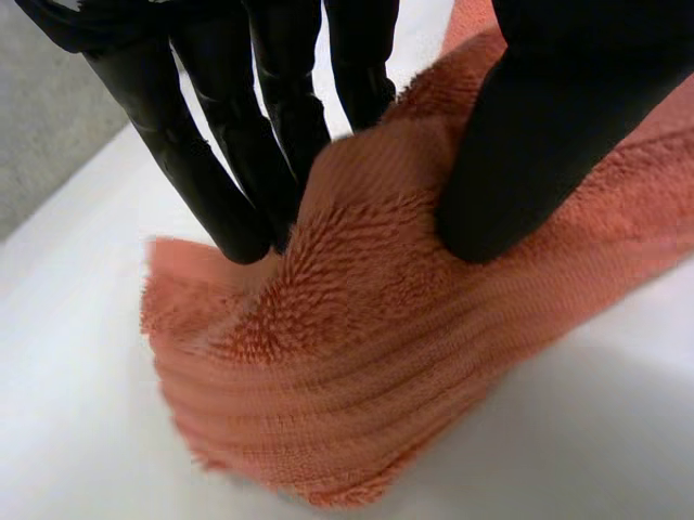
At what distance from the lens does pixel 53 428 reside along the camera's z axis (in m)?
0.268

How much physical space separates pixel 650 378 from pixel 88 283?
37.6 cm

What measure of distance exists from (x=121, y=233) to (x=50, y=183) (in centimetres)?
18.8

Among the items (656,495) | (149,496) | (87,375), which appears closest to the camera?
(656,495)

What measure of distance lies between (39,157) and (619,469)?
570 mm

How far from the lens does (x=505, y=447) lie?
15.2 cm

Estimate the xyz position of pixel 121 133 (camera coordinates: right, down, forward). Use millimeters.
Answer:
(-269, -155, 502)

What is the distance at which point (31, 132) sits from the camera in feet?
1.491

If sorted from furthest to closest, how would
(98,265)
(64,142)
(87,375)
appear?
(64,142), (98,265), (87,375)

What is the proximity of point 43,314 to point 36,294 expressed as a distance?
0.121 feet

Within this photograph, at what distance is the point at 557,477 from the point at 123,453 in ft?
0.725

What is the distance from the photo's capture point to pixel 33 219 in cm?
46.0

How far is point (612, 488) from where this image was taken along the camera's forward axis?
0.139 meters

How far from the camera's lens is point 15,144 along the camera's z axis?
0.449m

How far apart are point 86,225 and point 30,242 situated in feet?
0.267

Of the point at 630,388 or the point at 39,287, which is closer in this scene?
the point at 630,388

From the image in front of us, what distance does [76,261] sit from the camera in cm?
37.3

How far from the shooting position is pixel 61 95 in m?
0.460

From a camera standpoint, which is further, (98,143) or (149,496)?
(98,143)

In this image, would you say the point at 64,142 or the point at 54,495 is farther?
the point at 64,142

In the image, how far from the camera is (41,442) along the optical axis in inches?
10.42

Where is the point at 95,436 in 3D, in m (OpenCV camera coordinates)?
(-0.150, 0.103, 0.251)

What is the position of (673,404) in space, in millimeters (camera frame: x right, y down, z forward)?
(111, 48, 144)
